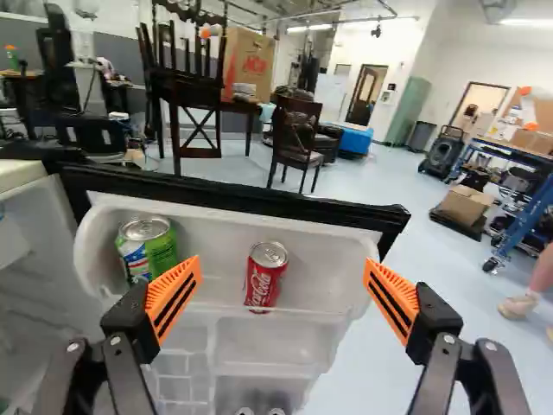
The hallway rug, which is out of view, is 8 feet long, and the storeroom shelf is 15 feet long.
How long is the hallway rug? 8 feet
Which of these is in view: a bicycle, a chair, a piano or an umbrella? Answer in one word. Chair
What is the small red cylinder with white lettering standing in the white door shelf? It is a Coca-Cola can.
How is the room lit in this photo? Brightly, with overhead lights
What's the range from the camera to point (492, 22) (centimetres)? Leave out the unit. 394.3
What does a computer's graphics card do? It processes and produces the images shown on the screen.
